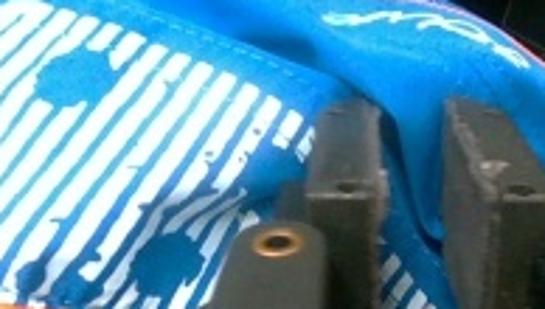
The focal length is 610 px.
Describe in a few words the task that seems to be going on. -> Handling a blue fabric item
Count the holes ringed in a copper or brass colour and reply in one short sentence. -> There is one such hole.
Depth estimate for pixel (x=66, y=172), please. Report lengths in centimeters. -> 10.6
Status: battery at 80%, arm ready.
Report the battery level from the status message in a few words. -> 80%
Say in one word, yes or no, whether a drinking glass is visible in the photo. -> No
